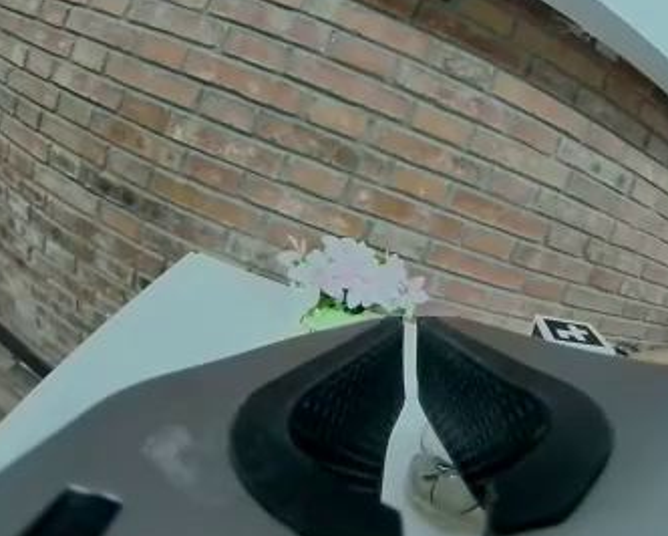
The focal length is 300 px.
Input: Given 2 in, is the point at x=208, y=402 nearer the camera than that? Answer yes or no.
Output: No.
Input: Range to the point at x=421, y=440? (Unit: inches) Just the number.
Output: 16.0
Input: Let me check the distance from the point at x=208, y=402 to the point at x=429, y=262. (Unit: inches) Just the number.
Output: 21.7
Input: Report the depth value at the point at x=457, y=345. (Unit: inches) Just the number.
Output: 3.7
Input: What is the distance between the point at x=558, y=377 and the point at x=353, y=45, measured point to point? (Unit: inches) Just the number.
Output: 20.9
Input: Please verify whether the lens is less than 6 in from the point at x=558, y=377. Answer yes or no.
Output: Yes.
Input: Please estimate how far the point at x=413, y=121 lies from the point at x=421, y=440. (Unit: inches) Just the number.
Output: 19.4
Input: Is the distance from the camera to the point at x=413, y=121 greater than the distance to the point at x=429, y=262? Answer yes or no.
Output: No.
